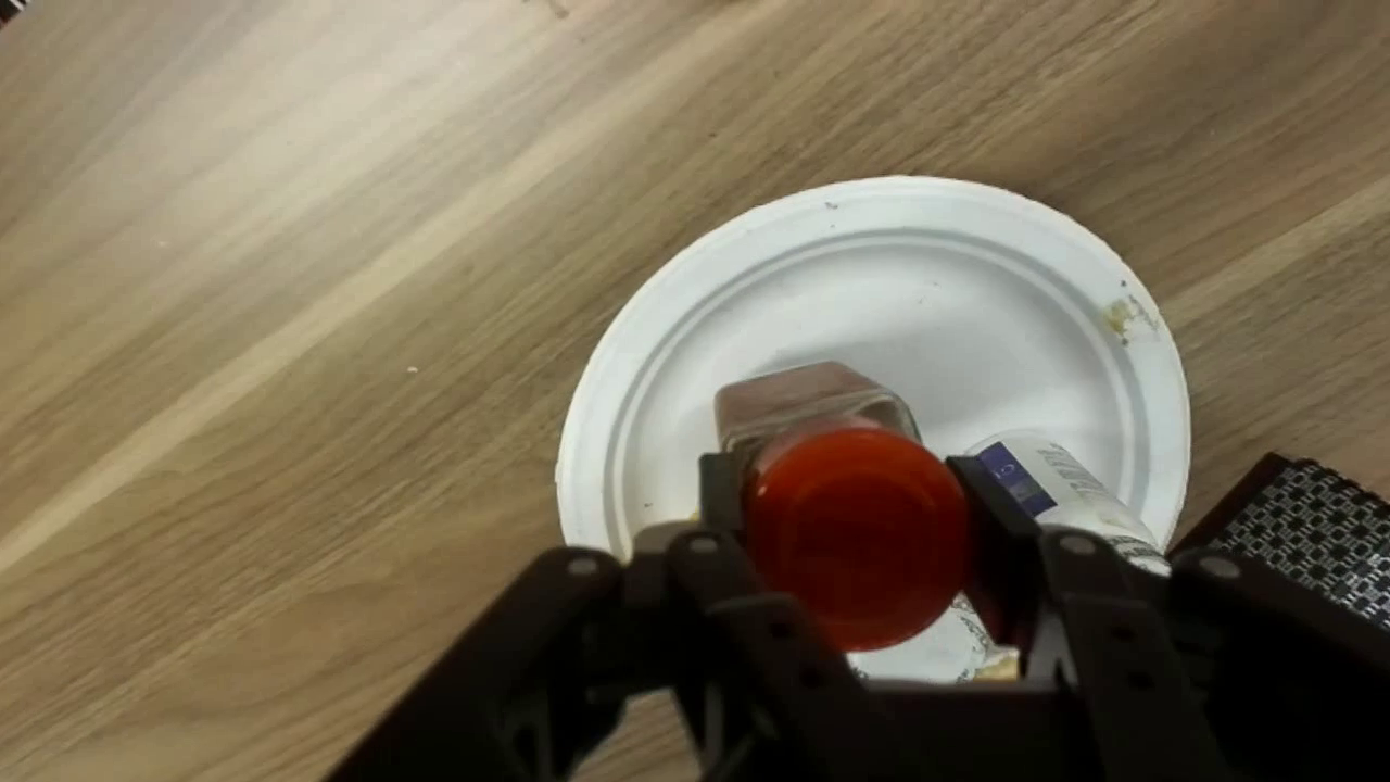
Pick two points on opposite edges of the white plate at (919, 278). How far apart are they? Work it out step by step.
Real span ≈ 19.5 cm
Edges: (585, 371), (1177, 356)
Span in pixels = sqrt((1177 - 585)^2 + (371 - 356)^2) = 592 px
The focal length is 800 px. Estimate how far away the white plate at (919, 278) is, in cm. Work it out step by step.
Depth = focal length * real span / span in pixels = 800 * 19.5 / 592 = 26.4 cm
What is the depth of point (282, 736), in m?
0.336
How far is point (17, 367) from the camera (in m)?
0.283
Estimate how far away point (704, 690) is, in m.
0.109
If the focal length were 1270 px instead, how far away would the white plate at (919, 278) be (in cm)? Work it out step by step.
Depth = focal length * real span / span in pixels = 1270 * 19.5 / 592 = 41.8 cm
